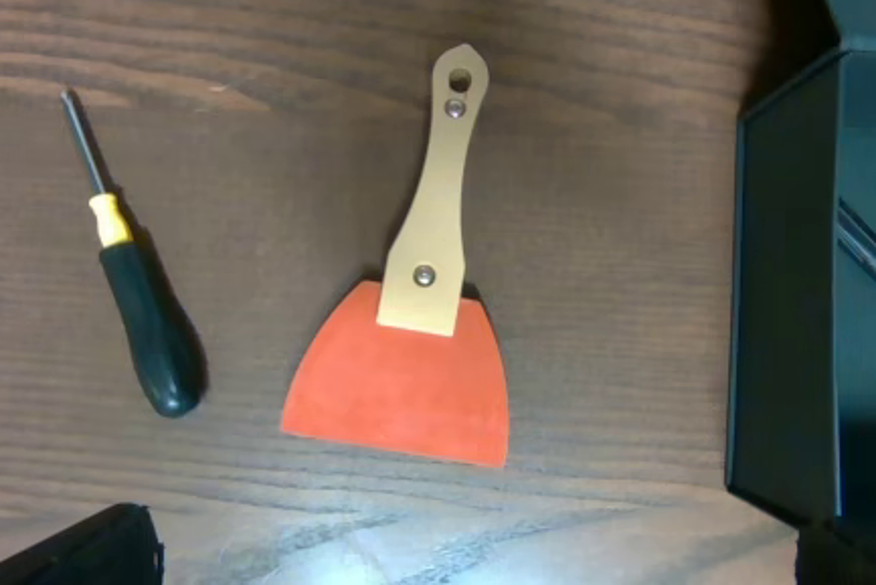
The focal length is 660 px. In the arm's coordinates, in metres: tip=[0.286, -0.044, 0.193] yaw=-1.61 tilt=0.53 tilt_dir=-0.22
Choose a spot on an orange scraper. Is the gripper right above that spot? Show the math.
Orange scraper: pixel (399, 381)
Where the gripper would land: (432, 422)
Error right in the image ≈ -0.015 m
Error up in the image ≈ 0.017 m
Image right, in the arm's axes = (cos(yaw), sin(yaw)) = (cos(-1.61), sin(-1.61)) = (-0.039, -0.999)
Image up, in the arm's axes = (-sin(yaw), cos(yaw)) = (0.999, -0.039)
Move = error right × image right + error up × image up = -0.015 × (-0.039, -0.999) + 0.017 × (0.999, -0.039) = (0.018, 0.014) m
Target = tip + move = (0.286, -0.044) + (0.018, 0.014) = (0.304, -0.030) m
Length of the move = √(0.018² + 0.014²) = 0.023 m
Lined up (within 0.02 m)? 0.023 ≥ 0.02, so no
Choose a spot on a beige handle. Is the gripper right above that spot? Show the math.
Beige handle: pixel (425, 256)
Where the gripper would land: (432, 422)
Error right in the image ≈ -0.004 m
Error up in the image ≈ 0.071 m
Image right, in the arm's axes = (cos(yaw), sin(yaw)) = (cos(-1.61), sin(-1.61)) = (-0.039, -0.999)
Image up, in the arm's axes = (-sin(yaw), cos(yaw)) = (0.999, -0.039)
Move = error right × image right + error up × image up = -0.004 × (-0.039, -0.999) + 0.071 × (0.999, -0.039) = (0.071, 0.001) m
Target = tip + move = (0.286, -0.044) + (0.071, 0.001) = (0.357, -0.043) m
Length of the move = √(0.071² + 0.001²) = 0.071 m
Lined up (within 0.02 m)? 0.071 ≥ 0.02, so no
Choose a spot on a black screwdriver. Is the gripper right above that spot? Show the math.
Black screwdriver: pixel (160, 341)
Where the gripper would land: (432, 422)
Error right in the image ≈ -0.112 m
Error up in the image ≈ 0.033 m
Image right, in the arm's axes = (cos(yaw), sin(yaw)) = (cos(-1.61), sin(-1.61)) = (-0.039, -0.999)
Image up, in the arm's axes = (-sin(yaw), cos(yaw)) = (0.999, -0.039)
Move = error right × image right + error up × image up = -0.112 × (-0.039, -0.999) + 0.033 × (0.999, -0.039) = (0.037, 0.111) m
Target = tip + move = (0.286, -0.044) + (0.037, 0.111) = (0.323, 0.067) m
Length of the move = √(0.037² + 0.111²) = 0.117 m
Lined up (within 0.02 m)? 0.117 ≥ 0.02, so no
